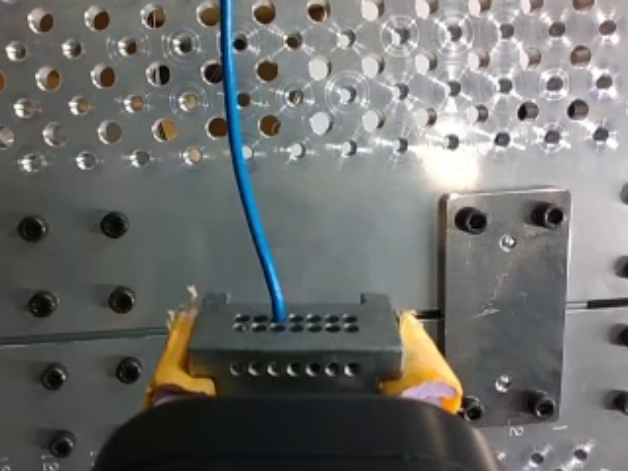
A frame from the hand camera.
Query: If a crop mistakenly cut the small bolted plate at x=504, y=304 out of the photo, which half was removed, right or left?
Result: right
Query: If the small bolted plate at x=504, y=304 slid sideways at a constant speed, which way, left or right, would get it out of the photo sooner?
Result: right
